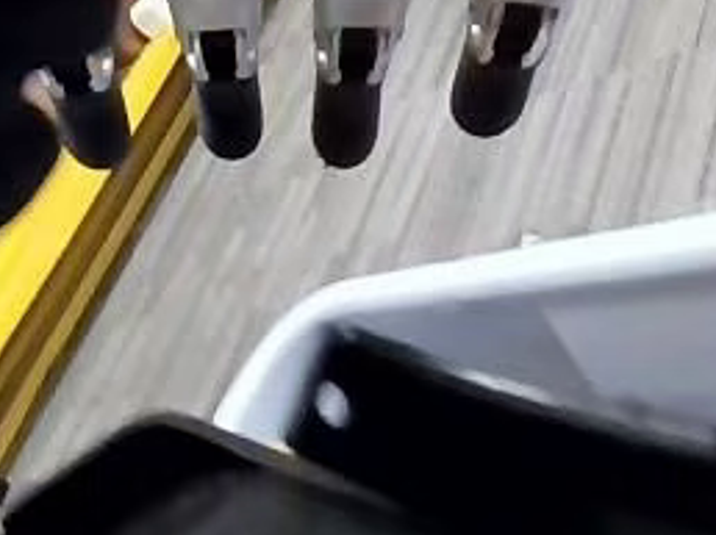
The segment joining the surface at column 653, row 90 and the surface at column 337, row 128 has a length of 0.949 metres.
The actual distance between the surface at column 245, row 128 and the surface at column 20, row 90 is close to 0.128 metres.
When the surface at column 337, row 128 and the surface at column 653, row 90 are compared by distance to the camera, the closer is the surface at column 337, row 128.
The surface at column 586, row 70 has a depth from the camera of 1.140 metres.
